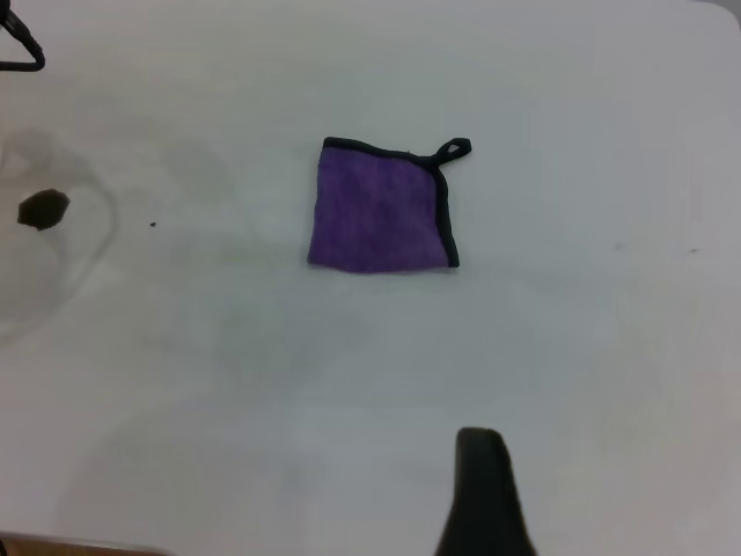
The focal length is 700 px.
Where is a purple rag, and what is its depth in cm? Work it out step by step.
Pixel: (382, 217)
Opposite edges: (317, 205), (447, 206)
Size in pixels = √((447 − 317)² + (206 − 205)²) = 130 px
Physical size ≈ 10.6 cm
Distance = focal length × physical size / size in pixels = 700 × 10.6 / 130 = 57.1 cm
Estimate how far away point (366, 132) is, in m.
0.617
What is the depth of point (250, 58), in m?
0.662
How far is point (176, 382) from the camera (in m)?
0.499
